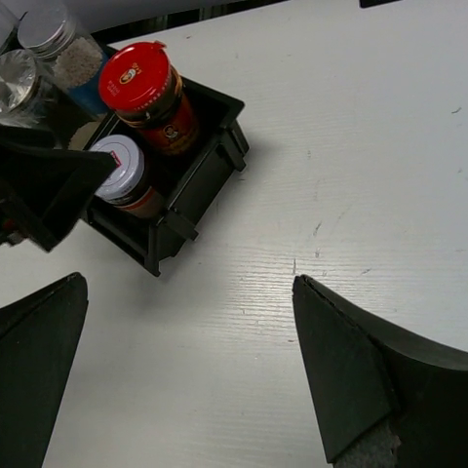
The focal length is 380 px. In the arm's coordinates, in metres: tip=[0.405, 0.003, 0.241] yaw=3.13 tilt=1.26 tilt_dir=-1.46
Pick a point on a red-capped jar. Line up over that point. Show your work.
Red-capped jar: at (141, 88)
Spot straight below the gripper: (284, 337)
Error right in the image ~ -0.080 m
Error up in the image ~ 0.186 m
Image right, in the arm's axes = (cos(yaw), sin(yaw)) = (cos(3.13), sin(3.13)) = (-1.000, 0.012)
Image up, in the arm's axes = (-sin(yaw), cos(yaw)) = (-0.012, -1.000)
Move = error right * image right + error up * image up = -0.080 * (-1.000, 0.012) + 0.186 * (-0.012, -1.000) = (0.078, -0.187) m
Target = tip + move = (0.405, 0.003) + (0.078, -0.187) = (0.483, -0.184) m
Length of the move = sqrt(0.078**2 + (-0.187)**2) = 0.203 m
Already lined up (within 0.02 m)? 0.203 >= 0.02, so no
